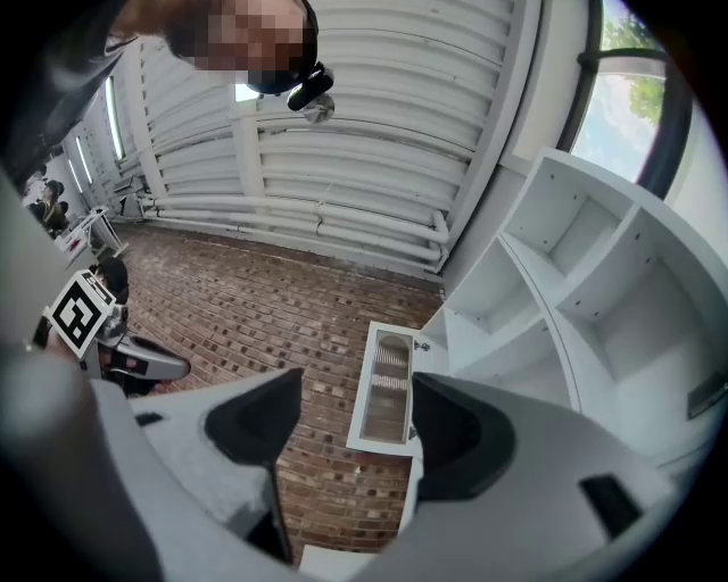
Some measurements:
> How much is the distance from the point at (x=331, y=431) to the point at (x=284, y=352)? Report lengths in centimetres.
Approximately 48.4 centimetres.
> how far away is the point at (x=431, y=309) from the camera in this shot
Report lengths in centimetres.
I'd say 126.2 centimetres.
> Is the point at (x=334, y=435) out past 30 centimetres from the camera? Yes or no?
Yes.
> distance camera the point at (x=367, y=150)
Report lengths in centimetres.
Its depth is about 110.6 centimetres.
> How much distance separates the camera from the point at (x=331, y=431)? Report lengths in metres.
Close to 0.689 metres.
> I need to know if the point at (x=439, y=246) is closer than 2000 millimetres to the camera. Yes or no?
Yes.
